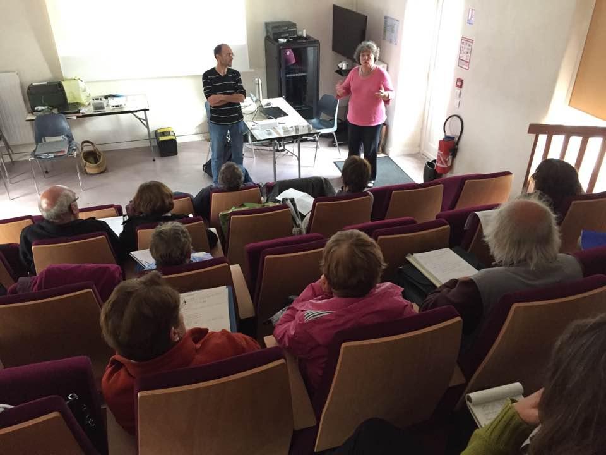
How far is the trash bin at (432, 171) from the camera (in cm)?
514.8
